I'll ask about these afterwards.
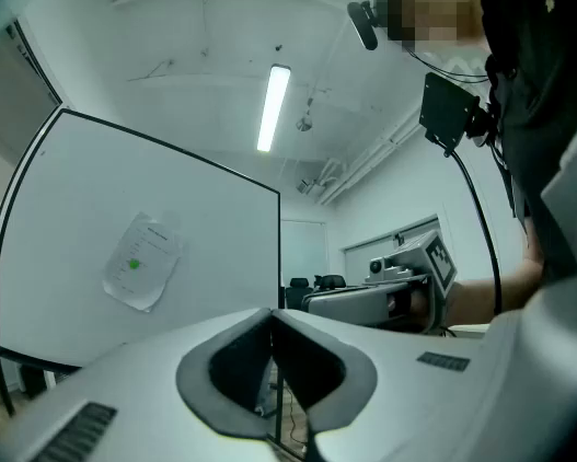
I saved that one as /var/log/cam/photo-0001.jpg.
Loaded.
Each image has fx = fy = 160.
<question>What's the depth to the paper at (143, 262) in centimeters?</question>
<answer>The estimated depth of the paper at (143, 262) from the camera is 39.6 cm.</answer>
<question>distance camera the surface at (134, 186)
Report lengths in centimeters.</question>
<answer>Looking through the camera, the surface at (134, 186) is about 40.4 cm away.</answer>
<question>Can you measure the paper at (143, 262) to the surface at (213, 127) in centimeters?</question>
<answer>The paper at (143, 262) and the surface at (213, 127) are 286.6 cm apart.</answer>
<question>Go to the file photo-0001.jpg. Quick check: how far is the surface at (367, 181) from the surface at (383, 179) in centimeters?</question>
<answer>The real-world distance between the surface at (367, 181) and the surface at (383, 179) is approximately 39.2 cm.</answer>
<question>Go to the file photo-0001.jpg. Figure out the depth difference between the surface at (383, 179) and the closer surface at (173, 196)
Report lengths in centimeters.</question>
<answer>The front-to-back separation from the surface at (173, 196) back to the surface at (383, 179) is 214.2 cm.</answer>
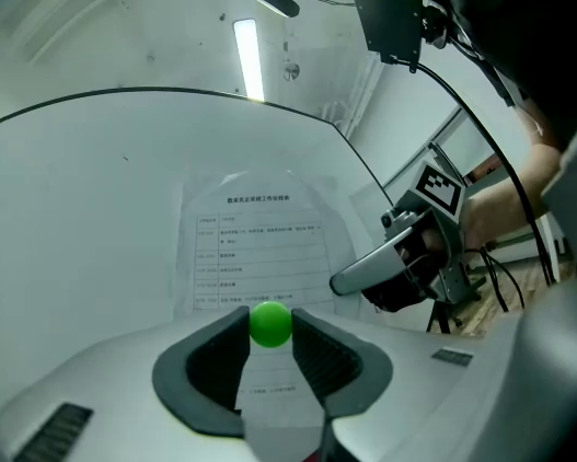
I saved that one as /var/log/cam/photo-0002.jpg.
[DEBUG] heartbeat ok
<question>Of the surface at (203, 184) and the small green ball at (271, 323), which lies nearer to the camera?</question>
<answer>Between the small green ball at (271, 323) and the surface at (203, 184), the nearer to the camera turns out to be the small green ball at (271, 323).</answer>
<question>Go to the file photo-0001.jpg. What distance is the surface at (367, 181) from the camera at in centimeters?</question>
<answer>Relative to the camera, the surface at (367, 181) sits at a depth of 300.9 cm.</answer>
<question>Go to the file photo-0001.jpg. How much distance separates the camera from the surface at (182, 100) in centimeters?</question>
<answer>Looking through the camera, the surface at (182, 100) is about 177.9 cm away.</answer>
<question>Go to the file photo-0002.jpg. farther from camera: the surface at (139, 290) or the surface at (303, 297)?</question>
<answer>Looking at the surface at (139, 290) and the surface at (303, 297), the one further back is the surface at (303, 297).</answer>
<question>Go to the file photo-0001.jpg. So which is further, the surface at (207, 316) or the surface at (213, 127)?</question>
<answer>Of the surface at (207, 316) and the surface at (213, 127), the one farther from the camera is the surface at (213, 127).</answer>
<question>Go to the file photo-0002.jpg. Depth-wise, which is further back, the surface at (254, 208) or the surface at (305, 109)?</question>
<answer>Of the surface at (254, 208) and the surface at (305, 109), the one sitting further away is the surface at (305, 109).</answer>
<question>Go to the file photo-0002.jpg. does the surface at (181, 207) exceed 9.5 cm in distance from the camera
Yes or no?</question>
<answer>Yes.</answer>
